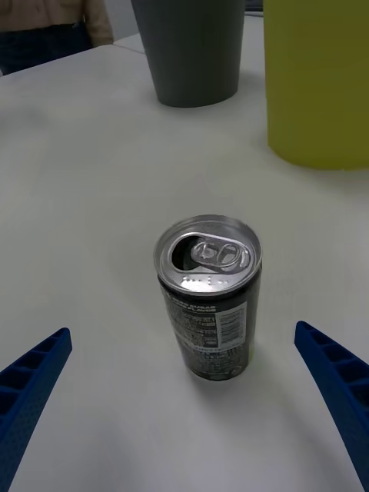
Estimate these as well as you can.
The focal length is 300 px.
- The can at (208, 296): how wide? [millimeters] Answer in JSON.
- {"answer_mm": 47}
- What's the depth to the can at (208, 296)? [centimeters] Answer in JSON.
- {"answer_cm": 13.0}
